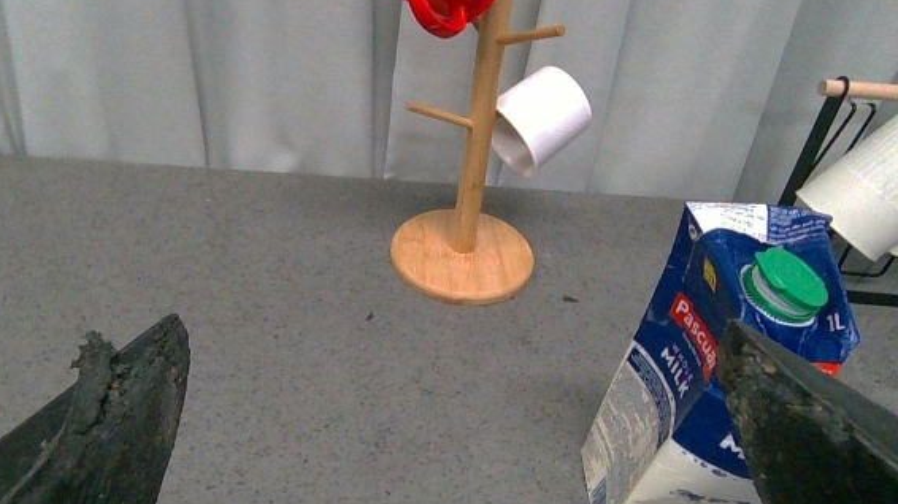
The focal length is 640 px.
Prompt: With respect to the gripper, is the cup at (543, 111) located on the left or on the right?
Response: Right

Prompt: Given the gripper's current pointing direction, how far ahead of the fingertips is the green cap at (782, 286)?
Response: 0.132 metres

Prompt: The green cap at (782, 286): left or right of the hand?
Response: Right

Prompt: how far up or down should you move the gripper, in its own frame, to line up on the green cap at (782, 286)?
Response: Down: 0.082 metres

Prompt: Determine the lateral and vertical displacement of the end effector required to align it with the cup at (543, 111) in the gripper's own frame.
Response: Right: 0.113 metres / down: 0.104 metres

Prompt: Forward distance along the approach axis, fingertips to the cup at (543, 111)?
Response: 0.400 metres

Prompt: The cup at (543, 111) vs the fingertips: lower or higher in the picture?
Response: Higher

